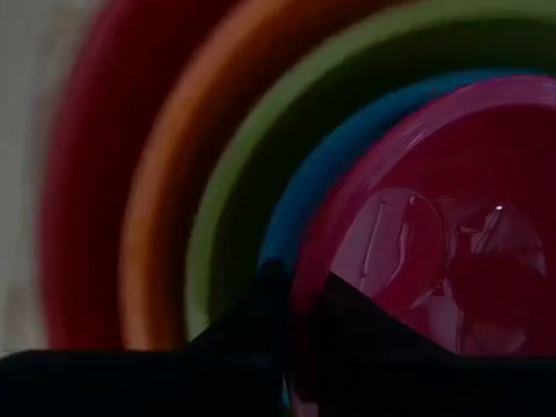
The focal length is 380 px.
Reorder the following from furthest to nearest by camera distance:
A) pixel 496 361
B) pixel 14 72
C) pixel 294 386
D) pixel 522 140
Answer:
pixel 14 72 → pixel 522 140 → pixel 294 386 → pixel 496 361

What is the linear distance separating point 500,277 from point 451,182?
41mm

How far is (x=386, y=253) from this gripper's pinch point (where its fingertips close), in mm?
41

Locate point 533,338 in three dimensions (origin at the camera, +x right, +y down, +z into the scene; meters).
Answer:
(0.089, 0.046, 0.136)

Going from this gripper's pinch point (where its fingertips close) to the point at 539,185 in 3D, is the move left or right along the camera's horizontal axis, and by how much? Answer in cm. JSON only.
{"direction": "right", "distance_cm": 8.4}

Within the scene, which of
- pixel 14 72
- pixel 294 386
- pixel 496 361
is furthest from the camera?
pixel 14 72

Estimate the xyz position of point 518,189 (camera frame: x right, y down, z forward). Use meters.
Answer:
(0.082, -0.007, 0.133)

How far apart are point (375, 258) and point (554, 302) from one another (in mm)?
66

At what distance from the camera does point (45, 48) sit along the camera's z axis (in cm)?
19.0

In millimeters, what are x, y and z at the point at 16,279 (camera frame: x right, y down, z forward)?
(-149, 41, 202)

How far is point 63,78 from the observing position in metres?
0.192

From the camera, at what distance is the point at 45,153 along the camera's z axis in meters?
0.195

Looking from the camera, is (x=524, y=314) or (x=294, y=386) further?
(x=524, y=314)

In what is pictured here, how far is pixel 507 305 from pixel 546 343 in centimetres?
1.6

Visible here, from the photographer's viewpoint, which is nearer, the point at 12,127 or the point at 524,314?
the point at 524,314

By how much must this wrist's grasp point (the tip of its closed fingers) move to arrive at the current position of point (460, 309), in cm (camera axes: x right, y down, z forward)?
(6.2, 1.7, 2.8)

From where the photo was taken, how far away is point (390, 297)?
13.4cm

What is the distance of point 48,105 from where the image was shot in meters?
0.193

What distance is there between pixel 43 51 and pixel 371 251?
0.194 m

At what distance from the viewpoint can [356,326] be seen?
68mm

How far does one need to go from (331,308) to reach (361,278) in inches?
2.30

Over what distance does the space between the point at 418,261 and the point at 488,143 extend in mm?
45

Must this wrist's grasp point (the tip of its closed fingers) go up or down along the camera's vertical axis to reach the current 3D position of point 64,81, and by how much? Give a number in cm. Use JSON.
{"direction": "up", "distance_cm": 8.7}

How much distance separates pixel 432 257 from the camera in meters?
0.136

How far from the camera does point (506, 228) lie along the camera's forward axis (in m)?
0.139

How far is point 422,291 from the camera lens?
0.447ft

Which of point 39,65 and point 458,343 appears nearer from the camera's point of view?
point 458,343
